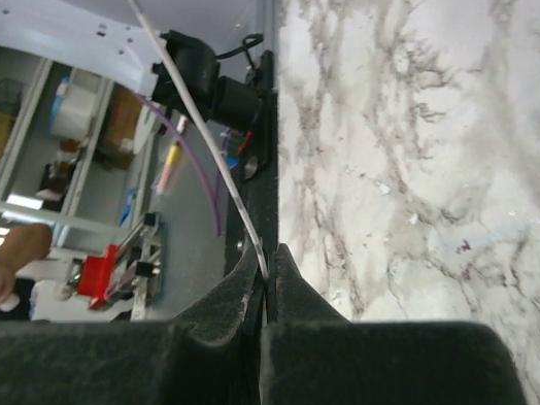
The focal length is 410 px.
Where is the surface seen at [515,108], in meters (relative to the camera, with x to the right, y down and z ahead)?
(0.146, -0.056, 0.230)

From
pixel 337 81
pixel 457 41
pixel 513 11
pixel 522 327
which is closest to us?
pixel 522 327

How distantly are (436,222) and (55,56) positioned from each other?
1.416 feet

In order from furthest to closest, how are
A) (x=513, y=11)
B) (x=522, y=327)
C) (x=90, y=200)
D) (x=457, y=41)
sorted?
(x=90, y=200) > (x=457, y=41) > (x=513, y=11) > (x=522, y=327)

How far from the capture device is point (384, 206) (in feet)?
1.00

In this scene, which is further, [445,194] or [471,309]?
[445,194]

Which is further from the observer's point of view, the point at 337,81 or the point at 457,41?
the point at 337,81

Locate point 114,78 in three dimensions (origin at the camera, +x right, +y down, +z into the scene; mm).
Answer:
(-180, -144, 476)

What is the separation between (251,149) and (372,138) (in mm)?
231

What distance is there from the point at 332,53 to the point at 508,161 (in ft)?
0.86

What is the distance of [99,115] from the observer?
238.5cm

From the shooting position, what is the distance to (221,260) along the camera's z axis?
54.9cm

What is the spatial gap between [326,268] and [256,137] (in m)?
0.24

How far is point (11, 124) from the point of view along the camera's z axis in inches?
83.11

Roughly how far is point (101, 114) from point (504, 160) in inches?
97.80

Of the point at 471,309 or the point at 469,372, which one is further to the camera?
the point at 471,309

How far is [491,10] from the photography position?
0.26 metres

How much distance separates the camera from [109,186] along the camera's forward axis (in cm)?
263.2

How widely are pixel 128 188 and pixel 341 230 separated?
2346 millimetres

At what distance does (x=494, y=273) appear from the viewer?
0.22 metres

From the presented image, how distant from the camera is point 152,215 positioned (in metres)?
0.93

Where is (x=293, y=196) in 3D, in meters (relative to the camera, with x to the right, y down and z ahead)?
(0.025, -0.007, 0.430)

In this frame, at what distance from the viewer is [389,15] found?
0.36 m
